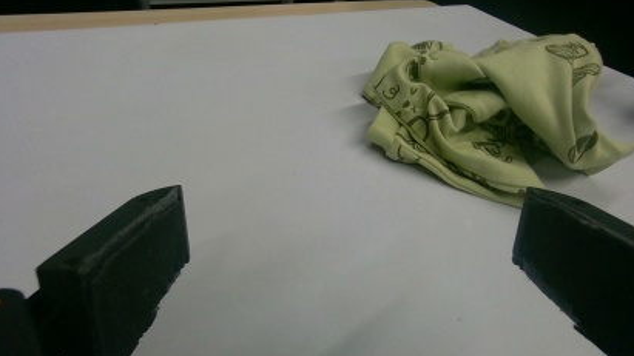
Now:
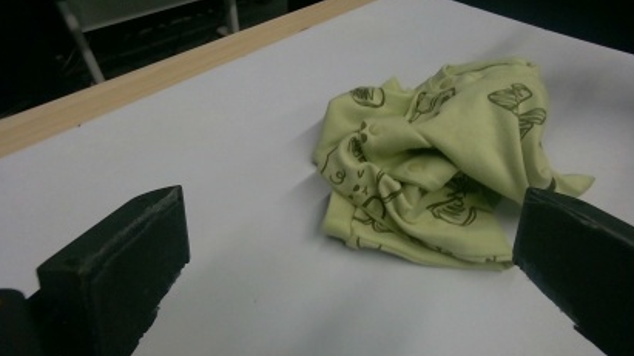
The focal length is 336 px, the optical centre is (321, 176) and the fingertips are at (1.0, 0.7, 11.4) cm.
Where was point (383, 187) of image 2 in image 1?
[432, 105]
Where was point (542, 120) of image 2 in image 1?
[595, 73]
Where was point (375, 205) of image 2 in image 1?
[420, 126]
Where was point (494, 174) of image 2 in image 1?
[541, 112]
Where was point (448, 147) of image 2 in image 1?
[501, 79]
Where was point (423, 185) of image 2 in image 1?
[471, 109]
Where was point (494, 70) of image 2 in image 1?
[551, 37]
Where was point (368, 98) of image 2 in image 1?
[426, 48]
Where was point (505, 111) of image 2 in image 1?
[561, 60]
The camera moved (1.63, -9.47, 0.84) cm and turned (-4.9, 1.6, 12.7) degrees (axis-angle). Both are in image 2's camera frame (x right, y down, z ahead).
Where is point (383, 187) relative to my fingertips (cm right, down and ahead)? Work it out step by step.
Same point in image 1: (432, 105)
Lens distortion: small
Corrected for the turn = (432, 105) rotated by (4.9, -1.6, -12.7) degrees = (403, 53)
Shift in y = 53 - 187 = -134 px
Pixels from centre = 53 - 176 = -123 px
Depth = (focal length * move down - pixels from centre * move ahead) / shift = (336 * (-9.47) - (-123) * 0.84) / (-134) = (-3181.92 - (-103.32)) / (-134) = -3078.6 / (-134) = 23.0 cm
Right of the camera = (x - centre x) * depth / focal length = (383 - 321) * 23.0 / 336 = 4.2 cm
Down from the camera = (y - centre y) * depth / focal length = (187 - 176) * 23.0 / 336 = 0.8 cm
Offset = (right, down, depth) - fingertips = (4.2, 0.8, 23.0) - (1.0, 0.7, 11.4) = (3.2, 0.1, 11.6) cm
Would the fingertips close on that exact spot? no
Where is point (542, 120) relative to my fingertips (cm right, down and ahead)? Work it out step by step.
Same point in image 1: (595, 73)
Lens distortion: small
Corrected for the turn = (595, 73) rotated by (4.9, -1.6, -12.7) degrees = (557, -15)
Shift in y = -15 - 120 = -135 px
Pixels from centre = -15 - 176 = -191 px
Depth = (focal length * move down - pixels from centre * move ahead) / shift = (336 * (-9.47) - (-191) * 0.84) / (-135) = (-3181.92 - (-160.44)) / (-135) = -3021.48 / (-135) = 22.4 cm
Right of the camera ≈ 14.9 cm
Down from the camera ≈ -3.7 cm
Offset = (right, down, depth) - fingertips = (14.9, -3.7, 22.4) - (1.0, 0.7, 11.4) = (13.9, -4.4, 11.0) cm
Would the fingertips close on that exact spot? no
